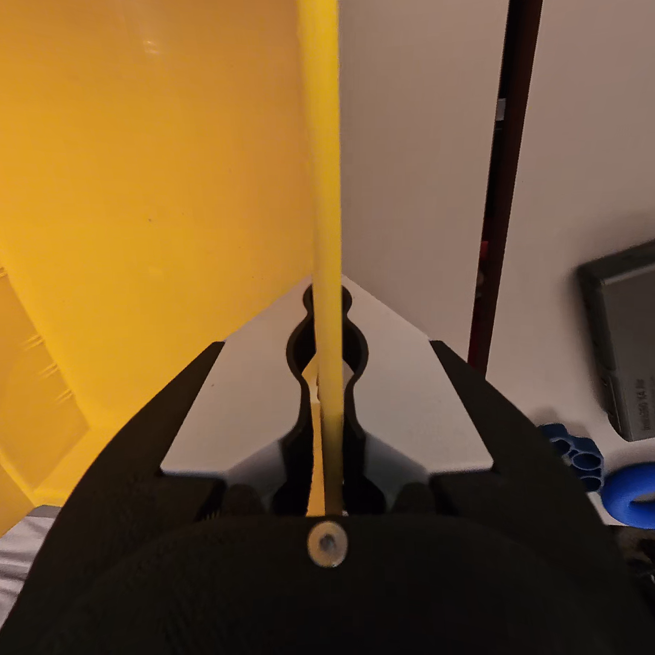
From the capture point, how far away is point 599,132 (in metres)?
0.147

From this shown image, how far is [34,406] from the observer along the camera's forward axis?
22.4 cm

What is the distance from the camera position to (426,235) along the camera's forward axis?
0.508ft

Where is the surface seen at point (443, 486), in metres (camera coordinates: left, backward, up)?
(-0.021, -0.064, -0.028)

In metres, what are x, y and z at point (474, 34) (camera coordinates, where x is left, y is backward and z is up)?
(-0.052, -0.112, 0.103)

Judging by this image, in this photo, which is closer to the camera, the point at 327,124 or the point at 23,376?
the point at 327,124

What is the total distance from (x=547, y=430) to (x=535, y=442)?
218mm

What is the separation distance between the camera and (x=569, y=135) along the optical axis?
0.489ft

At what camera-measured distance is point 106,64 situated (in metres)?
0.128

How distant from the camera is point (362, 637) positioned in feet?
0.146

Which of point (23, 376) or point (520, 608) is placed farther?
point (23, 376)

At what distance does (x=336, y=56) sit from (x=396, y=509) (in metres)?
0.079

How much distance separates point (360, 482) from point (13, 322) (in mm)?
215

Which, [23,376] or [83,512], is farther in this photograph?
[23,376]

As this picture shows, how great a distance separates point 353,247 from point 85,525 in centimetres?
13.7

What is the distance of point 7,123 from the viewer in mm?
146

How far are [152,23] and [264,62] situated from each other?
42mm

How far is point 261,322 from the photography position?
10.4cm

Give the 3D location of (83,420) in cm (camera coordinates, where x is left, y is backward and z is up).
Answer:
(17.5, -25.7, -6.5)

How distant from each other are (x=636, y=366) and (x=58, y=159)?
0.312 m

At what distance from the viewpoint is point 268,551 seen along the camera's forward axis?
0.170 feet
